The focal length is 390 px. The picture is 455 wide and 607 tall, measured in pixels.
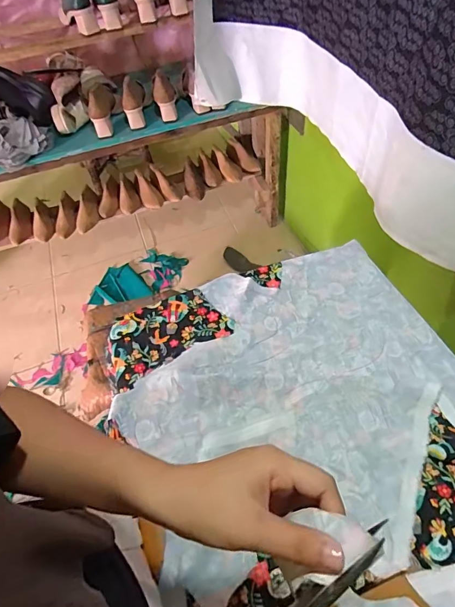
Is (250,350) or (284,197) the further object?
(284,197)

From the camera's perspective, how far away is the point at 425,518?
48.1 centimetres

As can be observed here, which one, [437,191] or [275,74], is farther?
[275,74]

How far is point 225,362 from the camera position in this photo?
0.60m

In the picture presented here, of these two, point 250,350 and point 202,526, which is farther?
point 250,350

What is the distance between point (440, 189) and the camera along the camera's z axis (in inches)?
27.52

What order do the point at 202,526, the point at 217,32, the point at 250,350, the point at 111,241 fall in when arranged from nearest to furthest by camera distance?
the point at 202,526, the point at 250,350, the point at 217,32, the point at 111,241

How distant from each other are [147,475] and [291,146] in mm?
1274

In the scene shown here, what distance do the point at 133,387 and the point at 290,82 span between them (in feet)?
3.34

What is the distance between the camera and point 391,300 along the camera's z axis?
0.65 metres

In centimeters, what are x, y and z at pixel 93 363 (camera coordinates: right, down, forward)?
(-36.6, 15.9, 112.6)

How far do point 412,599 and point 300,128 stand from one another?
1.21 metres

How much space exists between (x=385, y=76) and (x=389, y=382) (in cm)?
60.5

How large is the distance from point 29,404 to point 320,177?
49.48 inches

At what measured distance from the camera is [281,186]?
1493 millimetres

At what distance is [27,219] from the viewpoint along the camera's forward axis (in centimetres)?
153.6

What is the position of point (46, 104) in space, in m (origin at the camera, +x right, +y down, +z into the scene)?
(-0.532, -0.592, 1.134)

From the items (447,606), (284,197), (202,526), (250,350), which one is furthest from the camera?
(284,197)

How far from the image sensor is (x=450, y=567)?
443mm

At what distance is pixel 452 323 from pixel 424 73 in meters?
0.56

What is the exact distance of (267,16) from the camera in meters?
1.04

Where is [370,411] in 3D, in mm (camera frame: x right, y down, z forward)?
(193, 142, 537)

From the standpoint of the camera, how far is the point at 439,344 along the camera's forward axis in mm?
599
